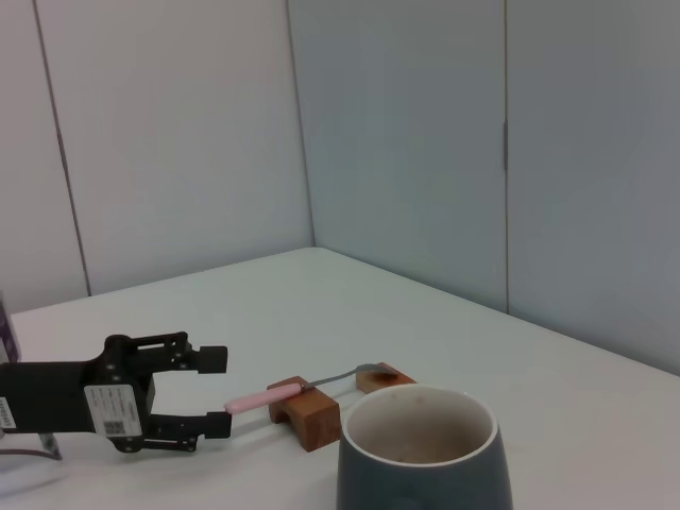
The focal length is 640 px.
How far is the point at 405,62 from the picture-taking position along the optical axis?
731 millimetres

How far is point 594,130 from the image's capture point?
21.54 inches

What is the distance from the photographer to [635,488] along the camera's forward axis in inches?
15.94

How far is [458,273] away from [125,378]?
427 millimetres

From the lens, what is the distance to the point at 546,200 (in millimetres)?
609

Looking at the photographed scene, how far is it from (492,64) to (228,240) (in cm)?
48.6

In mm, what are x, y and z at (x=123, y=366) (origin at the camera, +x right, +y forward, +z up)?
(-146, 422, -72)

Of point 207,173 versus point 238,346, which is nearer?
point 238,346

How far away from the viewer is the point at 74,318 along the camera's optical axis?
0.772 metres

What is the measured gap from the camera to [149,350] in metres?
0.437

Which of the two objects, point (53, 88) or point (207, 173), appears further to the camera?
point (207, 173)

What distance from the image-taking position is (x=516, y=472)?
428mm

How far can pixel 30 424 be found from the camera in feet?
1.395

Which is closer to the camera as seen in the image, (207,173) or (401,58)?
(401,58)

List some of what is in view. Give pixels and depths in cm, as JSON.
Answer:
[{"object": "handle", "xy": [257, 400], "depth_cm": 46.7}]

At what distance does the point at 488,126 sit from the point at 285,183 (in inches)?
16.13

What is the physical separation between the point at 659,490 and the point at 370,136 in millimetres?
545

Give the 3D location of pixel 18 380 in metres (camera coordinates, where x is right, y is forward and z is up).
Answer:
(-0.212, 0.419, -0.080)
